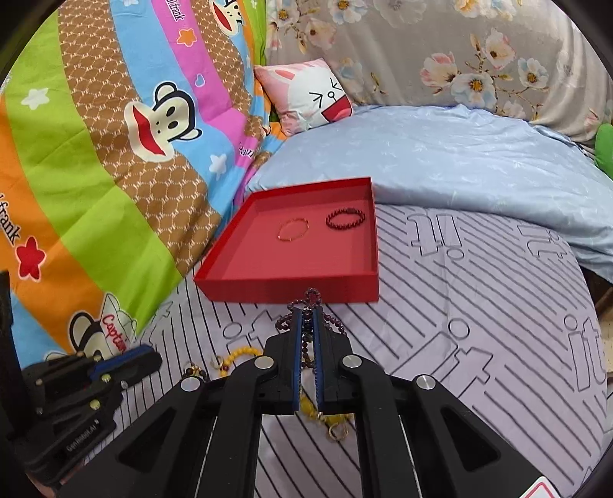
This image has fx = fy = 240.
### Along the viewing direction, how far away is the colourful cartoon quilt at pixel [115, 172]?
31.3 cm

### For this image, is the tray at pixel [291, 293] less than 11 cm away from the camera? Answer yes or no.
no

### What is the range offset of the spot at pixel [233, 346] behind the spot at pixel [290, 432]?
8.7 cm

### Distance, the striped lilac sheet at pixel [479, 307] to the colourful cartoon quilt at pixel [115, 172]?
60.2 cm

